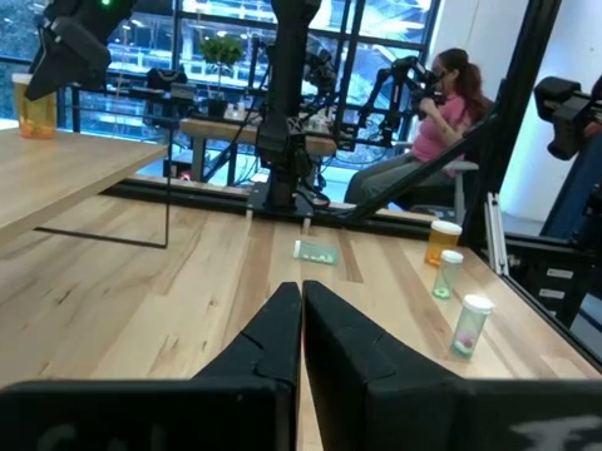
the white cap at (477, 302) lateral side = right
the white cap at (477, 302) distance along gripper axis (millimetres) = 262
